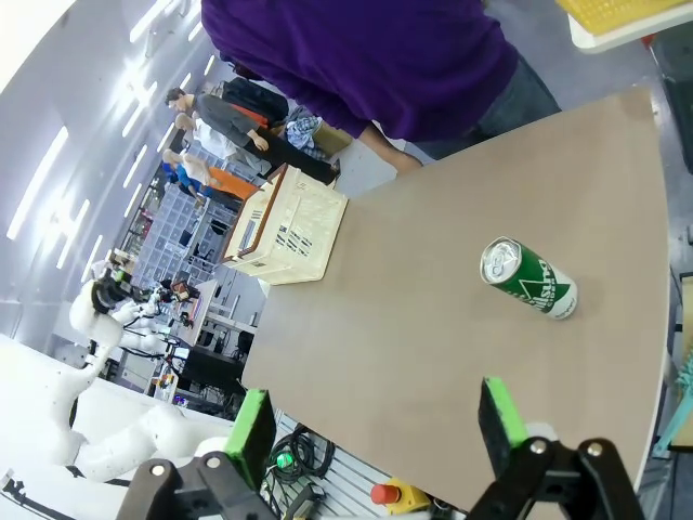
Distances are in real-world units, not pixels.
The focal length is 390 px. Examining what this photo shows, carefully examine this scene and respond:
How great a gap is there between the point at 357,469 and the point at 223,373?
331.8cm

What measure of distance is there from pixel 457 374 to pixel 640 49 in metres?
1.833

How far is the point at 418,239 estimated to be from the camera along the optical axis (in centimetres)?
74.0

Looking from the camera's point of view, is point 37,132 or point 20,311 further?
point 20,311

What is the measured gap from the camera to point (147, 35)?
3.491 meters

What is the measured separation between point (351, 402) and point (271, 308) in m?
0.615

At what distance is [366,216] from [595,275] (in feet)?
2.036

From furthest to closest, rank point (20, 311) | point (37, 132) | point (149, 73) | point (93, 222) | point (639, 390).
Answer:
point (93, 222) > point (149, 73) > point (20, 311) > point (37, 132) > point (639, 390)

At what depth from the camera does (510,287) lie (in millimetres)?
365

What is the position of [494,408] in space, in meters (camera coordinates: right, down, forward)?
(0.047, 0.046, 0.114)

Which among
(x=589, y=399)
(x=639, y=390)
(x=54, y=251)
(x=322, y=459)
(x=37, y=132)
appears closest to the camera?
(x=639, y=390)

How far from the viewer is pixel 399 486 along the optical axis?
1.987 feet

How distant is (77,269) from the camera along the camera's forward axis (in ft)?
15.997

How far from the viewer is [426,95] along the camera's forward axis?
0.698 m

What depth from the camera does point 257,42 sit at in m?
0.645

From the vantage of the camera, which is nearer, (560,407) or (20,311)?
(560,407)

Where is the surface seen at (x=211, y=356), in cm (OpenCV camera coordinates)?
(-138.6, 90.7, 373.7)

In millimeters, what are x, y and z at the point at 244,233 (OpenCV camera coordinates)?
(-352, -117, 1288)

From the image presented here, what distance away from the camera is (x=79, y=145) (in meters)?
3.357

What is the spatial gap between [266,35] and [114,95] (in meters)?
4.215

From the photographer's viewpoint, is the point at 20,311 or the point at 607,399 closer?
the point at 607,399

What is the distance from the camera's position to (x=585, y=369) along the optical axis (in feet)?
1.230

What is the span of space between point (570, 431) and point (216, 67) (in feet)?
22.982
